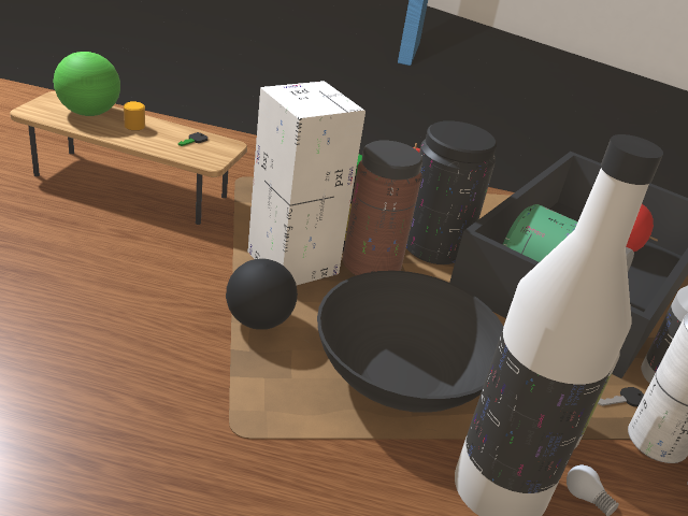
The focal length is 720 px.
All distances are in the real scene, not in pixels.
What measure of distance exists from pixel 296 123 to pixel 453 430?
302 millimetres

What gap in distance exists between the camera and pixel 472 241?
2.454ft

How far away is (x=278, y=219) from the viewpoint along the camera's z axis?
2.349 feet

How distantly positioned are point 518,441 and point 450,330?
8.19 inches

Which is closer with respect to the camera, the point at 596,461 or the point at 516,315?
the point at 516,315

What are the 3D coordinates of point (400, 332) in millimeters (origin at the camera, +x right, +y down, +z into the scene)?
(55, 73, 705)

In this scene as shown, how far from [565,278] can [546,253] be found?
31.2cm

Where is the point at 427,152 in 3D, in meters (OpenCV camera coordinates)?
(0.089, -0.113, 0.770)

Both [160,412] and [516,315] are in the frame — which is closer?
[516,315]

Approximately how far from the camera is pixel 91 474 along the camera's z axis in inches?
21.09

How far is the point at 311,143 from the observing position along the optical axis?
26.12 inches

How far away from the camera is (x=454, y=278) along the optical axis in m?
0.781

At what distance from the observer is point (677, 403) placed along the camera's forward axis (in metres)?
0.582

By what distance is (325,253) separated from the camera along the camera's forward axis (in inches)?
29.68

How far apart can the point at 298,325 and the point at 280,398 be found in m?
0.100

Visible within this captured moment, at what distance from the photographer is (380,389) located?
1.877ft

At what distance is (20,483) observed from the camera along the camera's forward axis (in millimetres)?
522

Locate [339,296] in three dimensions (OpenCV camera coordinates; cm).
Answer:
(-0.4, 3.6, 67.6)

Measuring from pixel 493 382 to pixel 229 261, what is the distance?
1.200 ft

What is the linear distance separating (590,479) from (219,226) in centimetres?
47.9
